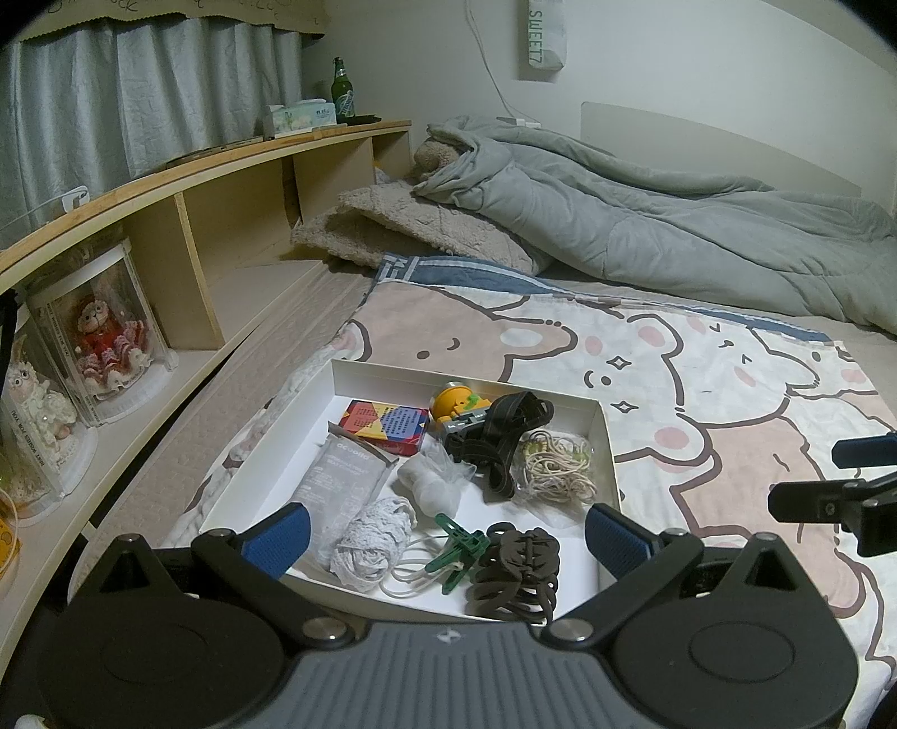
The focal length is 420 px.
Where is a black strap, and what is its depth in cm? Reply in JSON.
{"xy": [498, 432], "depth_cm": 40.1}
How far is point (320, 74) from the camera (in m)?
1.012
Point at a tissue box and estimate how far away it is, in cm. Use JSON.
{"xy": [299, 117], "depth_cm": 80.9}
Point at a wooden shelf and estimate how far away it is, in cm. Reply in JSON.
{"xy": [185, 240], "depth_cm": 45.7}
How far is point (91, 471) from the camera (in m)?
0.378
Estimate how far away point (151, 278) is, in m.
0.499
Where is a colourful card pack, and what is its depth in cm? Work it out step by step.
Location: (387, 425)
Edge pixels: (339, 421), (422, 434)
Size in pixels = sqrt((422 - 339)^2 + (434 - 421)^2) = 84 px
Actual size ≈ 9.1 cm
Distance = focal length * actual size / size in pixels = 420 * 9.1 / 84 = 45.5 cm
